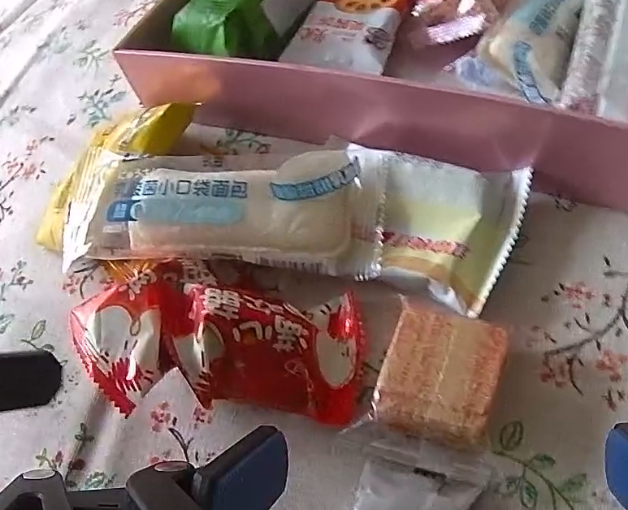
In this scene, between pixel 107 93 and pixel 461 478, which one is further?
pixel 107 93

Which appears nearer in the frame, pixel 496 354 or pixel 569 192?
pixel 496 354

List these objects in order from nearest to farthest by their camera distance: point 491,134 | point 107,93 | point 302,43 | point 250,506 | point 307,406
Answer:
1. point 250,506
2. point 307,406
3. point 491,134
4. point 302,43
5. point 107,93

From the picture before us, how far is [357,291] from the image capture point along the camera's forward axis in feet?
0.722

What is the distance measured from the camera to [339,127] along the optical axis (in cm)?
25.3

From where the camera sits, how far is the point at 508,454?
17.4cm

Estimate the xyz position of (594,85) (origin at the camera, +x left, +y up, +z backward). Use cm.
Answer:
(-10.7, 6.9, -21.3)

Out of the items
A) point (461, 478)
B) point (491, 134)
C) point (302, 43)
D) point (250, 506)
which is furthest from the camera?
point (302, 43)

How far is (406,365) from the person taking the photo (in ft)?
0.589

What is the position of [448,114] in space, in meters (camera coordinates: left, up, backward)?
(-0.048, 0.052, -0.216)

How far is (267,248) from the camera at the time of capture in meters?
0.211

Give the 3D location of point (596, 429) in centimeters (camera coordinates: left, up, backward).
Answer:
(-8.7, -5.5, -17.0)

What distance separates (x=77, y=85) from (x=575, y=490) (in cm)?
35.0

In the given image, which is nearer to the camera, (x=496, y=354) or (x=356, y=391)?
(x=496, y=354)

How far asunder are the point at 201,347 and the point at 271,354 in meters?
0.023

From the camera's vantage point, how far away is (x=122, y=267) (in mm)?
225

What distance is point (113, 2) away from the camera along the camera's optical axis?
41.0 cm

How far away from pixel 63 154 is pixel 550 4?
263 millimetres

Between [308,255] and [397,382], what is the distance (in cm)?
5.7

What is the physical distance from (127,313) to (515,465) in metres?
0.137

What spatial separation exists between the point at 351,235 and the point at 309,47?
0.110 metres

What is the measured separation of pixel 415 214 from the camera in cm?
21.7

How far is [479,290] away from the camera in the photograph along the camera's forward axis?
20.0 centimetres
